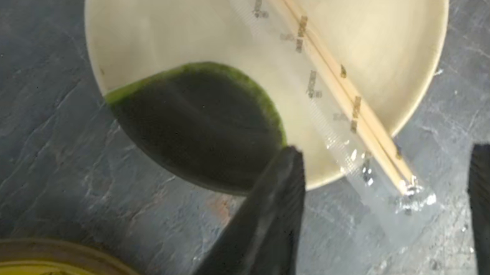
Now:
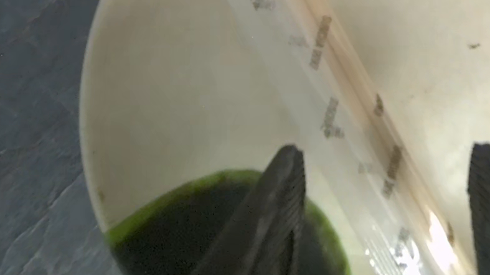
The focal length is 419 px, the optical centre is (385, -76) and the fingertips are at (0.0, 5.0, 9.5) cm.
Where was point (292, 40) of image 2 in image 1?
out of view
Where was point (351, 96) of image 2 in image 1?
out of view
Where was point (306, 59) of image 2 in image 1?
out of view
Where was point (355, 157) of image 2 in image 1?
[277, 30]
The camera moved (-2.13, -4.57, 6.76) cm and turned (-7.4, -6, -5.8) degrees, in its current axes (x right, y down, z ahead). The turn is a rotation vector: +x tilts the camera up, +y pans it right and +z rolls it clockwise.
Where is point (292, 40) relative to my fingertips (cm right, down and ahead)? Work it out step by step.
Match in image 1: out of view, so can't triangulate
Depth by eye ≈ 11.6 cm
Right of the camera ≈ -2.6 cm
Down from the camera ≈ 3.0 cm
Offset = (right, down, depth) − fingertips = (-2.6, 3.0, 11.6) − (0.0, 5.0, 9.5) = (-2.6, -2.0, 2.1) cm
Is that point where the fingertips would close? no
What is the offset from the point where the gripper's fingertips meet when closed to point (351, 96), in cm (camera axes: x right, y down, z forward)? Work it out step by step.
Match in image 1: out of view, so can't triangulate
Depth by eye ≈ 11.5 cm
Right of the camera ≈ -0.9 cm
Down from the camera ≈ 4.4 cm
Offset = (right, down, depth) − fingertips = (-0.9, 4.4, 11.5) − (0.0, 5.0, 9.5) = (-0.9, -0.6, 2.0) cm
Is that point where the fingertips would close? no
